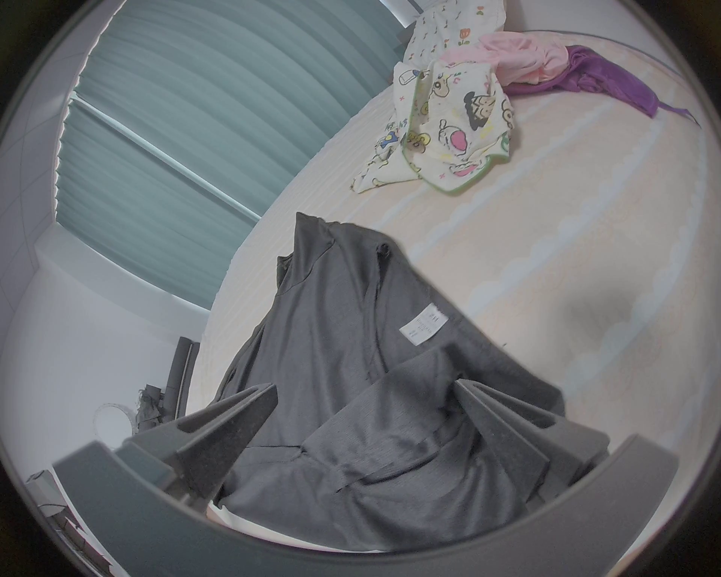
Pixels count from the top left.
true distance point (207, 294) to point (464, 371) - 106.6 in
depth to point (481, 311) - 4.8 in
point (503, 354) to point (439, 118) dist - 10.4 in
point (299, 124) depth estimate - 41.8 in
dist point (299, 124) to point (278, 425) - 62.6 in
